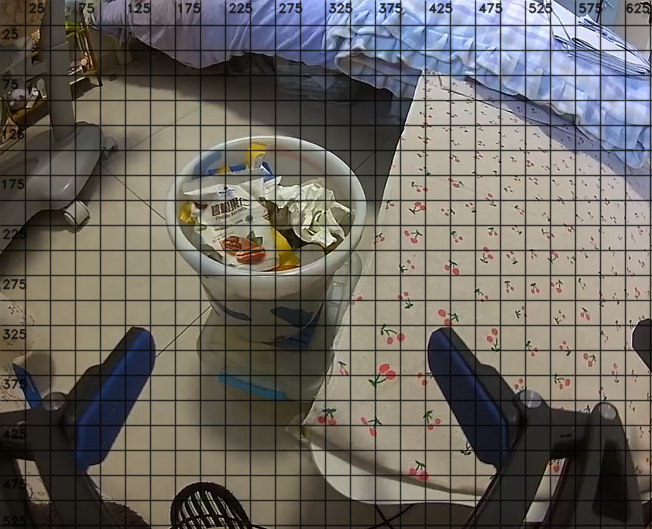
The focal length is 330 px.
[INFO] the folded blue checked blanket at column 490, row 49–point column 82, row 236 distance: 92 centimeters.
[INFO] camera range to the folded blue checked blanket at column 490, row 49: 41 centimeters.
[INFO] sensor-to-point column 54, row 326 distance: 48 centimeters.
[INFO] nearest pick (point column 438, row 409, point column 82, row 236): Point column 438, row 409.
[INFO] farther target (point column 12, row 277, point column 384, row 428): Point column 12, row 277.
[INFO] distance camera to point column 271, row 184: 30 centimeters.
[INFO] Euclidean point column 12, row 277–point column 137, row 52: 143 centimeters.
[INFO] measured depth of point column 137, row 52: 127 centimeters.
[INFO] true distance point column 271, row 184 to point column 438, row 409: 24 centimeters.
